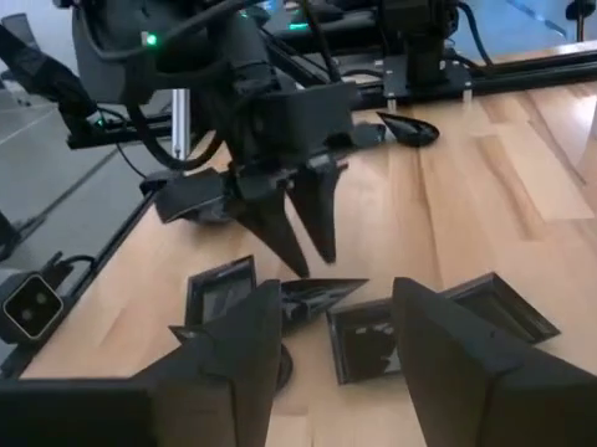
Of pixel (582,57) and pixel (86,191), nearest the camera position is pixel (582,57).
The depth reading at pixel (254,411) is 70mm.
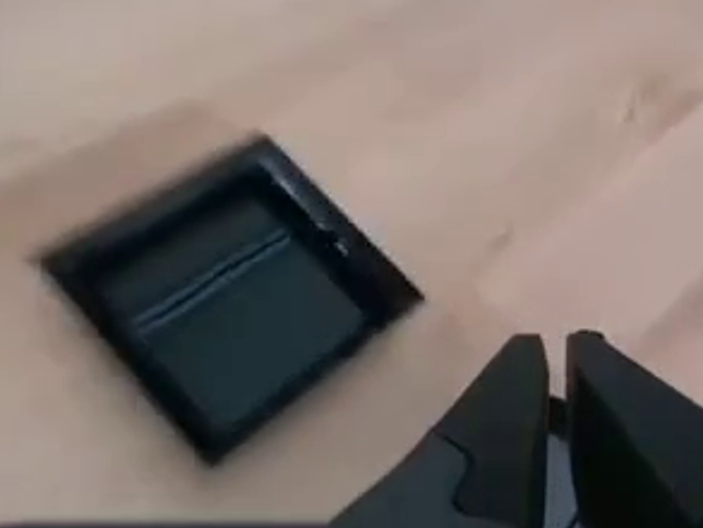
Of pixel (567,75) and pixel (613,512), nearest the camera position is pixel (613,512).
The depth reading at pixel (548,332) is 207mm.
